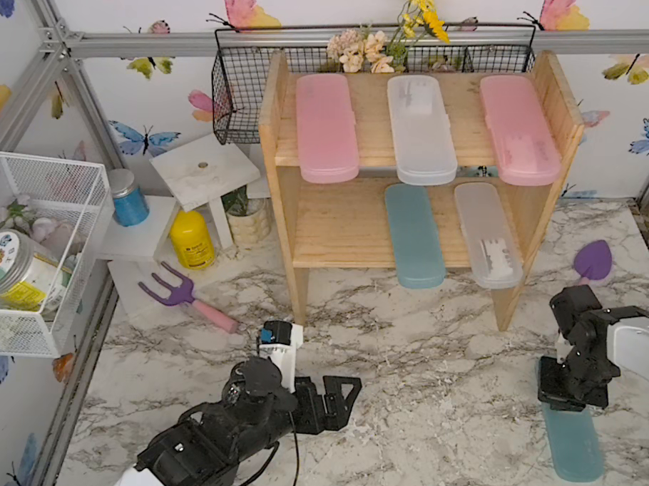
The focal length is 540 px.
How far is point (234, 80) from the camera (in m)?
0.99
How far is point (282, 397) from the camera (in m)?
0.59
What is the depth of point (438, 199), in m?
0.94
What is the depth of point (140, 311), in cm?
104.7
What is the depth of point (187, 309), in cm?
105.4
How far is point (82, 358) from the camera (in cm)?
103.9
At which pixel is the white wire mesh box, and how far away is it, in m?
(10, 275), 0.634 m
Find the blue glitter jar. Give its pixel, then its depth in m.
(130, 206), 0.962 m
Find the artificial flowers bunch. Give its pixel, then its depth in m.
(354, 51), 0.839 m
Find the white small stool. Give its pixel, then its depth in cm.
(202, 171), 97.3 cm
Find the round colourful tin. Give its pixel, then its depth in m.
(3, 259), 0.644 m
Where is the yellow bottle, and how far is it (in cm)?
(191, 243), 103.5 cm
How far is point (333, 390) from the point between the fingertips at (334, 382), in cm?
9.9
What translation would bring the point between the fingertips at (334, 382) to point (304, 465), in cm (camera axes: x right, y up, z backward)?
-5.3, -15.5, -8.7
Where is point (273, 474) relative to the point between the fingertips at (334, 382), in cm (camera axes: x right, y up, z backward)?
-10.2, -16.6, -7.8
